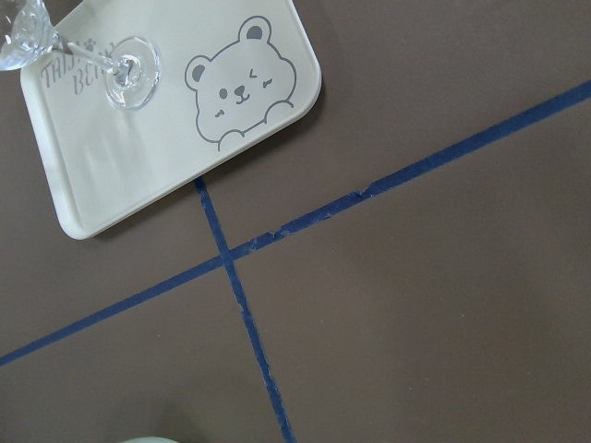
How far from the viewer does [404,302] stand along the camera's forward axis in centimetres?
30.9

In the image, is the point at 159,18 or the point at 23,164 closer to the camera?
the point at 159,18

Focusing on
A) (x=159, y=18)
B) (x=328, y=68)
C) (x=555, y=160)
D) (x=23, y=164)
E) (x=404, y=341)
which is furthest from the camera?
(x=23, y=164)

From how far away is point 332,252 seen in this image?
331 millimetres

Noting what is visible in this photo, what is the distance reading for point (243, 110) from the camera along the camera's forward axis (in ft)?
1.190

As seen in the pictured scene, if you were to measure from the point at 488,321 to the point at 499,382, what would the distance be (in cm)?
4.0

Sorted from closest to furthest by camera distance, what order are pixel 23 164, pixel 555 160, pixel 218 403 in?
pixel 555 160 → pixel 218 403 → pixel 23 164

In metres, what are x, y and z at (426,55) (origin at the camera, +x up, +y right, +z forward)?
(0.117, 0.092, 0.304)

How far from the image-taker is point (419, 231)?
1.001 feet

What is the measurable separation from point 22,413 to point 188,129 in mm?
380

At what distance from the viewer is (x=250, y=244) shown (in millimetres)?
361

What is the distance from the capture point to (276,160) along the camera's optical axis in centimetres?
35.1

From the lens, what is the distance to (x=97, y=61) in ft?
1.230

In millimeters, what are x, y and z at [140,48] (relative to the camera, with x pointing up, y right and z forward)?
(164, -149, 408)

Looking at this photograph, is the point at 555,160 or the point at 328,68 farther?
the point at 328,68

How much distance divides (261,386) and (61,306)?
0.814ft

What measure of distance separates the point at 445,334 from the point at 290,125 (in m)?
0.197

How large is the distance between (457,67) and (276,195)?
0.163 metres

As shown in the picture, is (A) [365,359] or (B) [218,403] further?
(B) [218,403]

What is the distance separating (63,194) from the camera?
17.49 inches

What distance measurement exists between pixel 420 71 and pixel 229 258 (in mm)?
213

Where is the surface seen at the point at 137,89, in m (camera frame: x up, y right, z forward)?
(0.126, -0.153, 0.409)

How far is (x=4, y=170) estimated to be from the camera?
49.7cm
